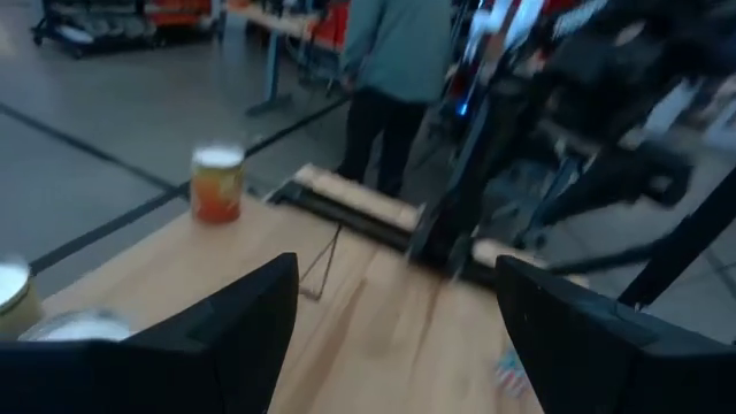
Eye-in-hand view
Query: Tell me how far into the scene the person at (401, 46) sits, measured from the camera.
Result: Depth: 157.0 centimeters.
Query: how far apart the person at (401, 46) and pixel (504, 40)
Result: Looks like 85.0 centimeters.
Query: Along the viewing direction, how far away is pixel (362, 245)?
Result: 80.9 centimeters or so.
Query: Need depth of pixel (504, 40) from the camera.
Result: 208.6 centimeters or so.
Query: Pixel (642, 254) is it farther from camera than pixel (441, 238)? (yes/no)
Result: no
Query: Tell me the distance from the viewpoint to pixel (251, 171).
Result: 254.9 centimeters, roughly.
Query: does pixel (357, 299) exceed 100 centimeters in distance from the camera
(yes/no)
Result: no
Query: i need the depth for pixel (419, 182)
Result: It's 297.5 centimeters away.
